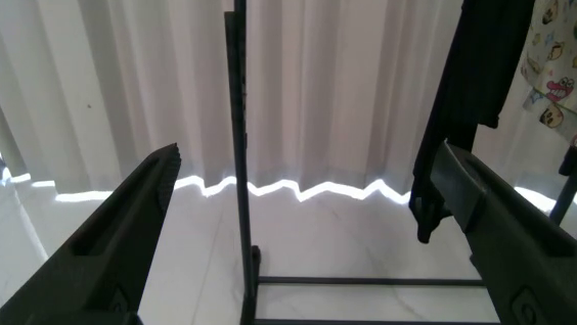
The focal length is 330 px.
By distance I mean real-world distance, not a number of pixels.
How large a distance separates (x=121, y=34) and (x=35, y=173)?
729 mm

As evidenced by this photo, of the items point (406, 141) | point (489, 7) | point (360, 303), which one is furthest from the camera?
point (406, 141)

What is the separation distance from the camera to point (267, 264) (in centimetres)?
106.2

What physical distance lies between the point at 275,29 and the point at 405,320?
93.8cm

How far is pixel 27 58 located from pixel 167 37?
48.0 centimetres

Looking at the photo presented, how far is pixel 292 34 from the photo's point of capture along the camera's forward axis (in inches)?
41.63

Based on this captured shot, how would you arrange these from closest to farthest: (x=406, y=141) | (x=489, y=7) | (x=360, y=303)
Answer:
(x=489, y=7)
(x=360, y=303)
(x=406, y=141)

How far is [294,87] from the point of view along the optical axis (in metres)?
1.155

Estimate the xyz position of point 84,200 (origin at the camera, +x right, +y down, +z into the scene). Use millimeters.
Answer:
(-780, 147, 1240)

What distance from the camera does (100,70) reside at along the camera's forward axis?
43.09 inches

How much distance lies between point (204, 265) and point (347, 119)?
703mm

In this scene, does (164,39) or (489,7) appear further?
(164,39)

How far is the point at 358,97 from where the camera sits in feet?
3.841

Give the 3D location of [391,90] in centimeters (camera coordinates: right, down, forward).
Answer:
(35.4, -24.9, 115.4)

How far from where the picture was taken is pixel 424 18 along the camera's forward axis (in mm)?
1031

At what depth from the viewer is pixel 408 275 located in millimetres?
1036

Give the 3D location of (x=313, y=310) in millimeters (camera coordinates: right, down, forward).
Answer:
(71, 419, 938)

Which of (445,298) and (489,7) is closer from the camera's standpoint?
(489,7)

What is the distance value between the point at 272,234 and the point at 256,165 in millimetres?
301

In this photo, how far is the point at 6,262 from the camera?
3.322 ft

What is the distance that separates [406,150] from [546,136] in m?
0.550

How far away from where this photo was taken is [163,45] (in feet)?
3.495

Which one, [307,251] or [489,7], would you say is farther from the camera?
[307,251]
